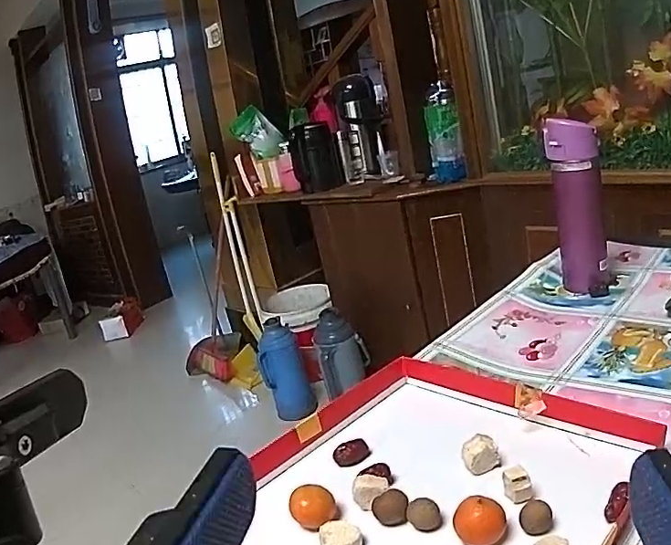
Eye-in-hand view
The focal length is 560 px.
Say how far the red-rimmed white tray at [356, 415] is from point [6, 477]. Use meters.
0.397
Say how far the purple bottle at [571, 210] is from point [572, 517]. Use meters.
0.411
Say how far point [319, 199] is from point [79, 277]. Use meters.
3.033
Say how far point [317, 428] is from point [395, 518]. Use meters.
0.127
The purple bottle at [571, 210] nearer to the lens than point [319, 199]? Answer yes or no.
Yes
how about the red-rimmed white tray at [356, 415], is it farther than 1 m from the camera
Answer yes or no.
No
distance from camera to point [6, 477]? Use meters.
0.099
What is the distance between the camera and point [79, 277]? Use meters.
4.122
